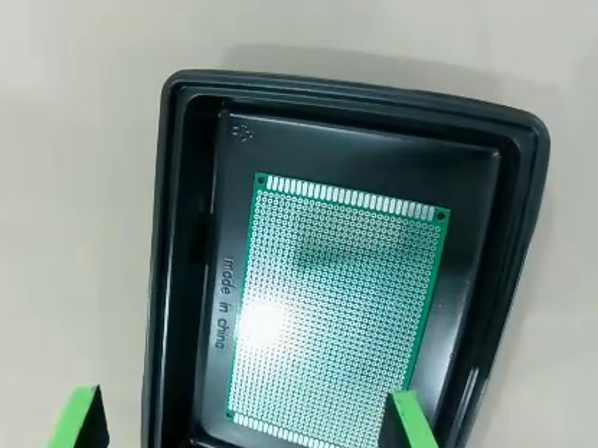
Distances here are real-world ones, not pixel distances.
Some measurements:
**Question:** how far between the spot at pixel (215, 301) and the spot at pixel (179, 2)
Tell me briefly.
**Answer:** roughly 5.5 inches

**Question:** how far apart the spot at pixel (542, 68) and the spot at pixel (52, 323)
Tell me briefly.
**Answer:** That's roughly 10.8 inches.

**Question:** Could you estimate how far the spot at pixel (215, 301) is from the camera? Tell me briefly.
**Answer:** Roughly 9.1 inches.

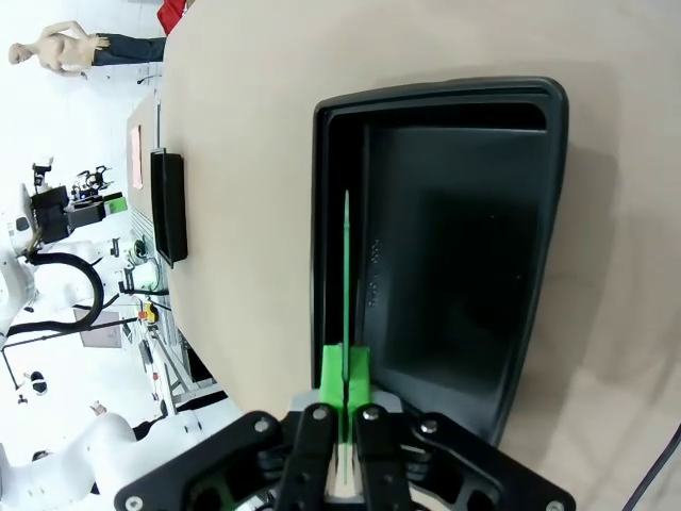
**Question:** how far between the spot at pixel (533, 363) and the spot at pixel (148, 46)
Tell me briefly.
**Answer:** roughly 124.3 inches

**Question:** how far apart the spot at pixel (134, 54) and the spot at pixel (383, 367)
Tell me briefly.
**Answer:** That's roughly 120.3 inches.

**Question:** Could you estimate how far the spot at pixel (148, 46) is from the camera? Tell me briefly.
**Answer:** Roughly 90.7 inches.

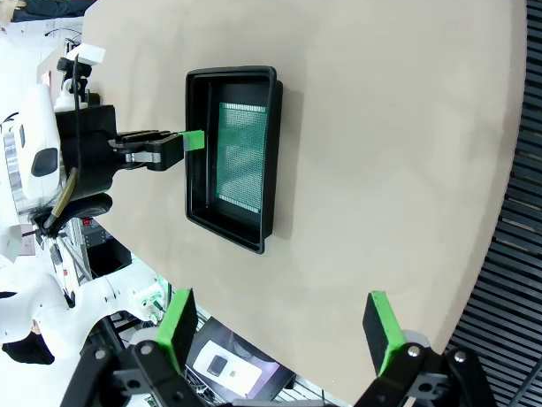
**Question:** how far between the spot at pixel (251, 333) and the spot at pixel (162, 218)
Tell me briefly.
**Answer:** roughly 9.7 inches

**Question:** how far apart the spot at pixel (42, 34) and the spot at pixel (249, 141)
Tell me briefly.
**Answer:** That's roughly 137.4 inches.

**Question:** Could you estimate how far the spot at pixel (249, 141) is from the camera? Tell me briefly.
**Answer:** Roughly 14.0 inches.

